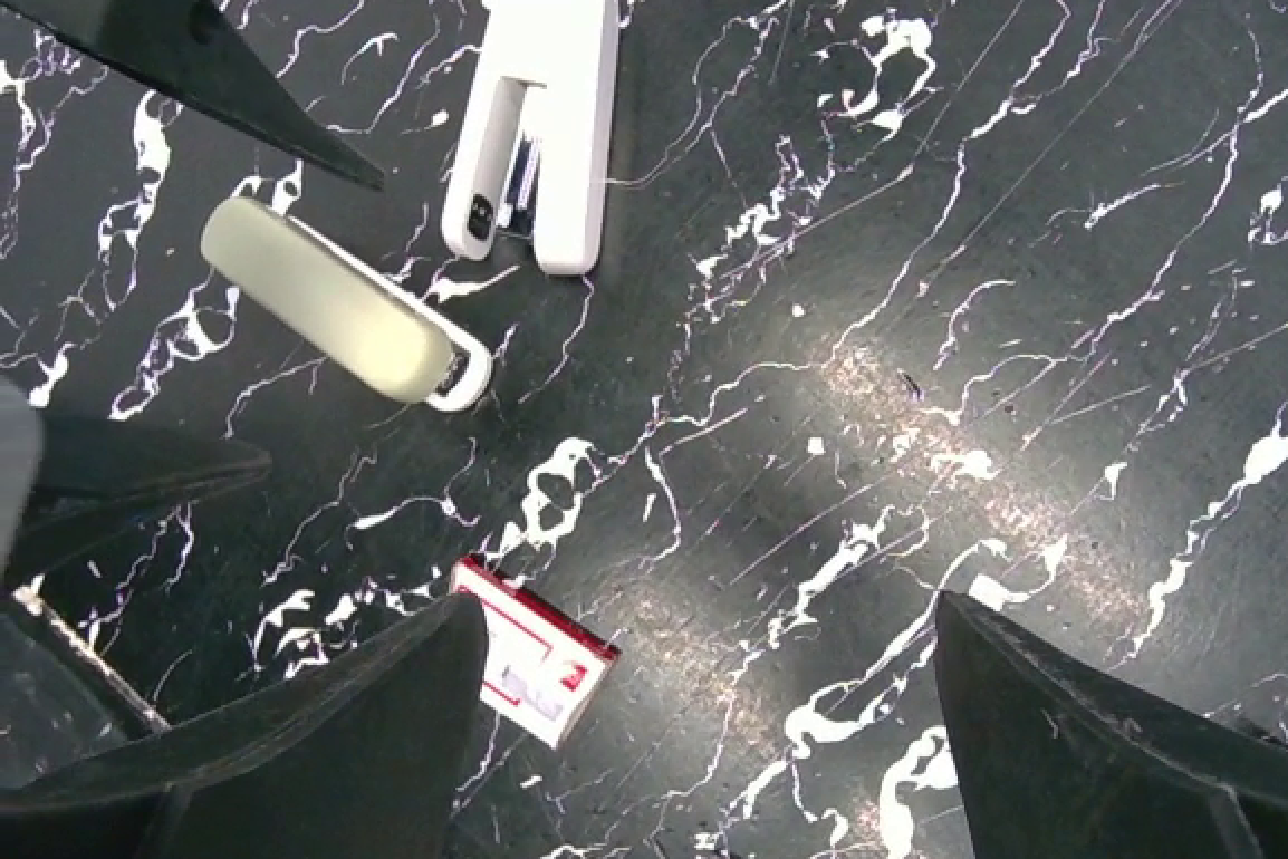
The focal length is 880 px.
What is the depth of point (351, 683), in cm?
10.1
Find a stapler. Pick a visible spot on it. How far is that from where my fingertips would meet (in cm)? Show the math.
Where the fingertips would meet: pixel (706, 616), depth ≈ 14.9 cm
Stapler: pixel (543, 88), depth ≈ 30.0 cm
Forward = object depth − fingertip depth = 30.0 − 14.9 = 15.1 cm
Right of the fingertips ≈ -5.8 cm
Down from the fingertips ≈ -16.1 cm
Total distance = √(forward² + right² + down²) = √(15.1² + (-5.8)² + (-16.1)²) = 22.8 cm
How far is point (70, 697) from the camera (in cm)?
36.2
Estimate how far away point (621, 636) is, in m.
0.327
